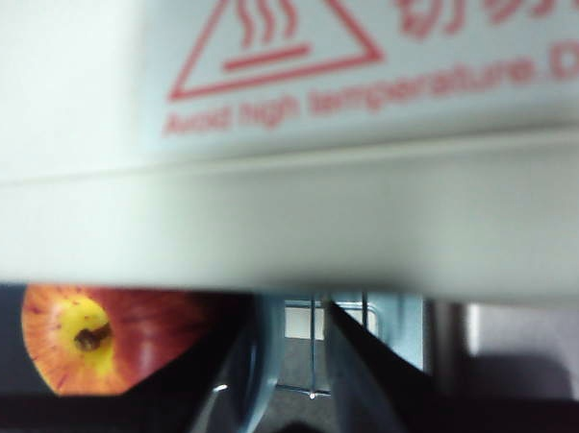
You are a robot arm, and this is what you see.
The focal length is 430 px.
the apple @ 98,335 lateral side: left
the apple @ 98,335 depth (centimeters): 13
